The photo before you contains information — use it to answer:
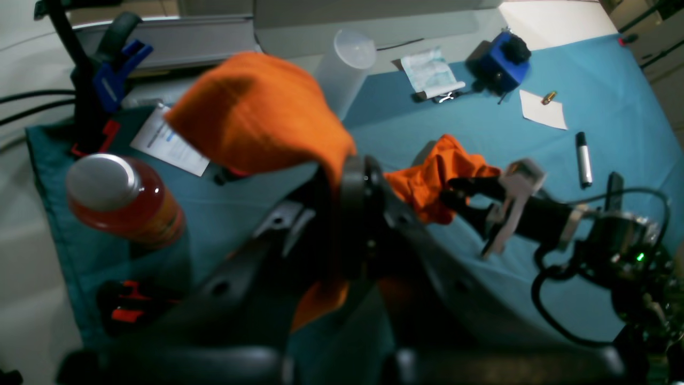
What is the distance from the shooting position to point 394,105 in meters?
0.540

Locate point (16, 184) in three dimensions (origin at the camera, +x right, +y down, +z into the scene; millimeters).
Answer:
(-379, -13, 324)

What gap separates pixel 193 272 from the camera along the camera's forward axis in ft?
1.157

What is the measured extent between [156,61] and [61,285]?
0.300m

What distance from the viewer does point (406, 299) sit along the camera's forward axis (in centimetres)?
7.6

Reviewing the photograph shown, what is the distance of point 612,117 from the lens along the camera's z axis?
2.486 feet

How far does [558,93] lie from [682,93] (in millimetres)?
1653

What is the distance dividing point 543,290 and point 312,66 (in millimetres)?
578

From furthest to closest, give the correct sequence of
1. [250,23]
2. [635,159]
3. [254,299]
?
[635,159]
[250,23]
[254,299]

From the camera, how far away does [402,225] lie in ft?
0.265

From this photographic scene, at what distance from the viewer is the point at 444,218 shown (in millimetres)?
461

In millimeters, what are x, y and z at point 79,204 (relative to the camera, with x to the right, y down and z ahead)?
(-192, 7, 205)

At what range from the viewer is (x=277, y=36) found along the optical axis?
0.500m

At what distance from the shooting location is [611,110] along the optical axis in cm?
76.6

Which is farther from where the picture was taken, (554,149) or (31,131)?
(554,149)

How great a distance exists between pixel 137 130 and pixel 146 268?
0.180 metres

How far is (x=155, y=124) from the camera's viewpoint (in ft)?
1.269

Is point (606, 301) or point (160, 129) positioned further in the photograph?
point (606, 301)

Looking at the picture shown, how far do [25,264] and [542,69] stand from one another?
101.2 centimetres

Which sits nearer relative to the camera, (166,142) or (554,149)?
(166,142)

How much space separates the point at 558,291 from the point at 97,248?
0.720 metres

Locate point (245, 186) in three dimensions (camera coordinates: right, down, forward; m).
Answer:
(-0.142, -0.013, 0.403)

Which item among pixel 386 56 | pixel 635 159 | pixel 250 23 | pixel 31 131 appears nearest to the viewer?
pixel 31 131
